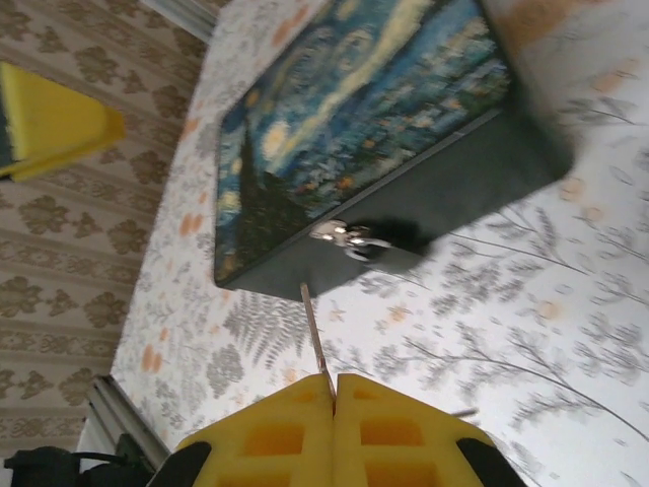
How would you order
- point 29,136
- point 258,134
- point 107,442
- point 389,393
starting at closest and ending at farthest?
1. point 389,393
2. point 29,136
3. point 258,134
4. point 107,442

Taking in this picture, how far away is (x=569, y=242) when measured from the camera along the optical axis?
20.8cm

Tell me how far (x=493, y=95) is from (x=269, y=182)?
162 mm

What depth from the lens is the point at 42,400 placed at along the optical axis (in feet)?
2.21

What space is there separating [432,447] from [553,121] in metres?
0.23

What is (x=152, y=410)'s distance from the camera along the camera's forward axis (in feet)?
1.71

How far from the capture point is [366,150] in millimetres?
214

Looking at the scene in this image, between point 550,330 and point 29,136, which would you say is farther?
point 550,330

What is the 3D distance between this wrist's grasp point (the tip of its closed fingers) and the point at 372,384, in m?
0.01

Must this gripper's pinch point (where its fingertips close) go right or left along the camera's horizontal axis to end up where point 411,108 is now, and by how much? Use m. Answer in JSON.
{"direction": "right", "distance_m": 0.041}

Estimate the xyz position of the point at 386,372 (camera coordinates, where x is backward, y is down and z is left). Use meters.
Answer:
(-0.270, 0.088, -0.041)

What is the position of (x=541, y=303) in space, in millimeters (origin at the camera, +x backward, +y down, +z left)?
(-211, 32, -114)

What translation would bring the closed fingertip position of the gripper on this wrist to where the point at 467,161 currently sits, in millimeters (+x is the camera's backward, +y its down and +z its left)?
(-96, -75, -66)

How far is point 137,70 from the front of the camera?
0.75 m

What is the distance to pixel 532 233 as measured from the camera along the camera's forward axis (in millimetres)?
223

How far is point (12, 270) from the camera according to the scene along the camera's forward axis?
64.0 centimetres

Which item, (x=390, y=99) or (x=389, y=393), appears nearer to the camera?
(x=389, y=393)

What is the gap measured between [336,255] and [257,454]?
0.20 m

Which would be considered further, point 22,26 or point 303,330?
point 22,26

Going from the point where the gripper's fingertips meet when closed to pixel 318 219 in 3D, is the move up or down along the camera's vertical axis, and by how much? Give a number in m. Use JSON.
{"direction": "up", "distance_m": 0.049}

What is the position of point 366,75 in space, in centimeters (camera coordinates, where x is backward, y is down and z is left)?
(-23.1, -9.8, -2.3)

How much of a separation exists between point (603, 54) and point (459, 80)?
0.354 ft

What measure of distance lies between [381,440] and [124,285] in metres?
0.79

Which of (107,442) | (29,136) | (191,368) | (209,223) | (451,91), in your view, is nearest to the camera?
(29,136)

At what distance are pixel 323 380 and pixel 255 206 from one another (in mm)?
217

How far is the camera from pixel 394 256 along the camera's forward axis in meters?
0.25

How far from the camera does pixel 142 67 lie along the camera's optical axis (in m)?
0.76
